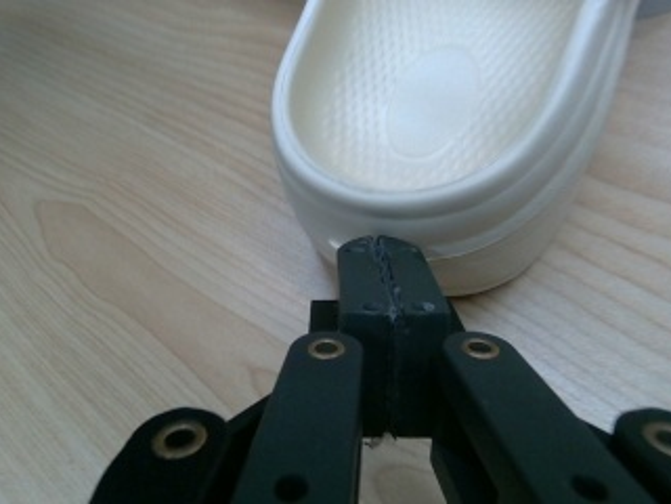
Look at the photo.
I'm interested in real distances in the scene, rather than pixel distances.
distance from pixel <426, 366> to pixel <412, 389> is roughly 5 mm
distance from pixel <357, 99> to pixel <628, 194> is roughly 88 mm
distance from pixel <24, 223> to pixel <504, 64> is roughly 191 mm
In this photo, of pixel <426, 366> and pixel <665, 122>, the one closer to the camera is pixel <426, 366>.
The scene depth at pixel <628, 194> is 139 mm.
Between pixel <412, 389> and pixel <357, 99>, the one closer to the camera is pixel <412, 389>.
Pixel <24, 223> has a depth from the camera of 189 mm.
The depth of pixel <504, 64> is 115 mm.
